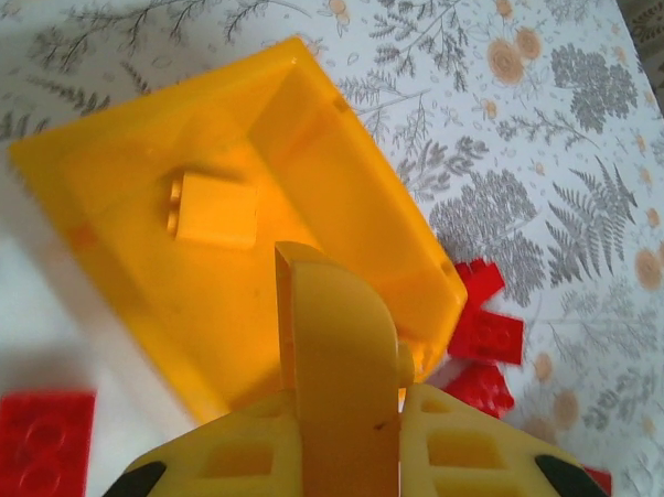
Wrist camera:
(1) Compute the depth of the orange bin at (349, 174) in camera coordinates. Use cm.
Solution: roughly 20.2 cm
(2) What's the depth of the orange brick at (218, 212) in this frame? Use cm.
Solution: roughly 21.5 cm
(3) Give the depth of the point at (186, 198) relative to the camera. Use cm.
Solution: roughly 20.9 cm
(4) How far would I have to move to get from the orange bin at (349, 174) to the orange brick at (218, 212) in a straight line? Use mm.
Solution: roughly 68 mm
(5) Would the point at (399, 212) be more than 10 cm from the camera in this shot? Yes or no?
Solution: yes
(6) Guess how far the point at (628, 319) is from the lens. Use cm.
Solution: roughly 37.3 cm
